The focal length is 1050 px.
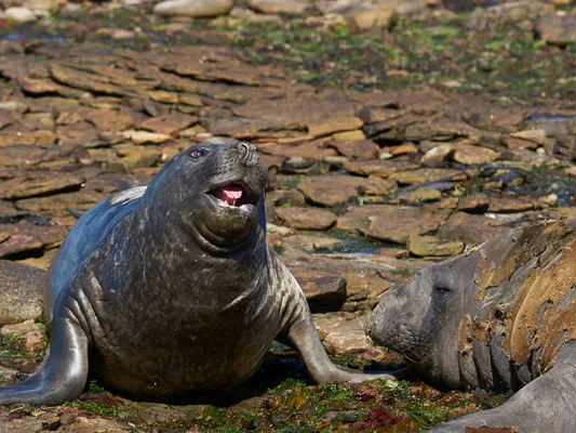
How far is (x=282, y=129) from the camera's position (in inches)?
621

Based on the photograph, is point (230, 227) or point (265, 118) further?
point (265, 118)

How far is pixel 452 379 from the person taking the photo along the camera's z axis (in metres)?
6.96

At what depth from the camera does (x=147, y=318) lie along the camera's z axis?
6479 millimetres

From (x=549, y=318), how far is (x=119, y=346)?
2658 mm

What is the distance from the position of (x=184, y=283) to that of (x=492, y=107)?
439 inches

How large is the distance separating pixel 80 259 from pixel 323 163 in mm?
7386

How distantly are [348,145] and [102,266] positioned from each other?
8.66 metres

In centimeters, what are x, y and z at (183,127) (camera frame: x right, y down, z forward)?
(-159, -135, 1587)

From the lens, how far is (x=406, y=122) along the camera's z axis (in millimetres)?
15708

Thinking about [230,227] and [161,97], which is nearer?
[230,227]

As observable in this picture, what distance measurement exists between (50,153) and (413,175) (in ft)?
16.3

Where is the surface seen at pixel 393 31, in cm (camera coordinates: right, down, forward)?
(223, -389, 2216)

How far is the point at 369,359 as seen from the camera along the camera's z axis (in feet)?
26.2

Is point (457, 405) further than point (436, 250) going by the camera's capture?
No

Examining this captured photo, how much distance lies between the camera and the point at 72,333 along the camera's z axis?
6639 millimetres

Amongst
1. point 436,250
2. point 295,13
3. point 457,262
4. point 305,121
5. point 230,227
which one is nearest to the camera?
point 230,227

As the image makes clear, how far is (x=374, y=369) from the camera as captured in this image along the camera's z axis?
7770 mm

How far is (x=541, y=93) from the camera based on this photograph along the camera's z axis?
58.4 feet

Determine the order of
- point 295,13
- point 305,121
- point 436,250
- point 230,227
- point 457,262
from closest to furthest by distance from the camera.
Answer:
point 230,227 → point 457,262 → point 436,250 → point 305,121 → point 295,13

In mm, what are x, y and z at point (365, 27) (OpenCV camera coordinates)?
(1648, -3994, 22246)

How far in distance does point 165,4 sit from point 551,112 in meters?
10.5

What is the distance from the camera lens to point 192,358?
6625 millimetres
